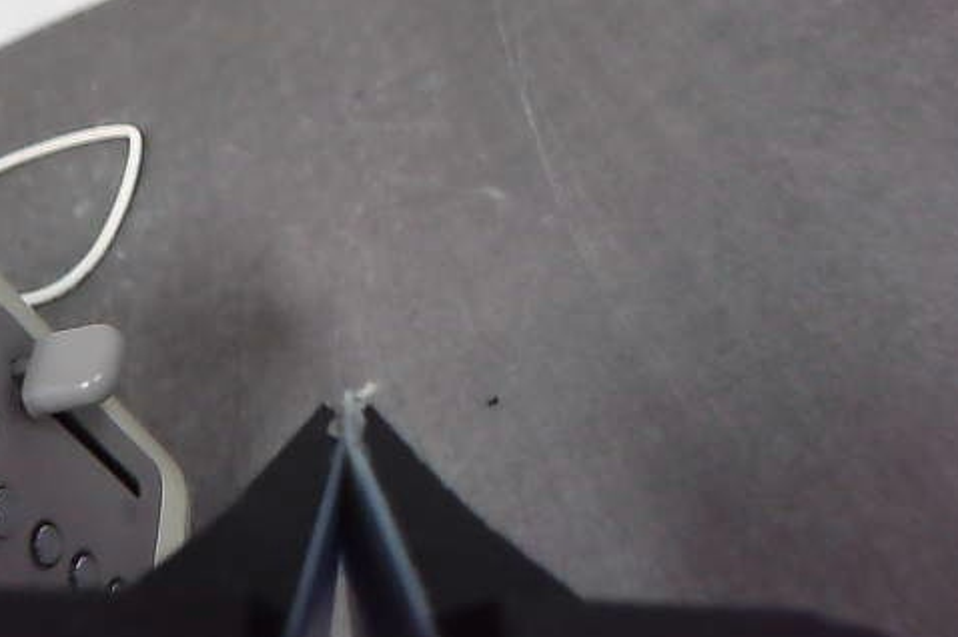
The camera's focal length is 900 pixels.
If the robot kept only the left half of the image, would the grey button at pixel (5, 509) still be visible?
yes
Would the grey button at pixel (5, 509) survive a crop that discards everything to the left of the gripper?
no
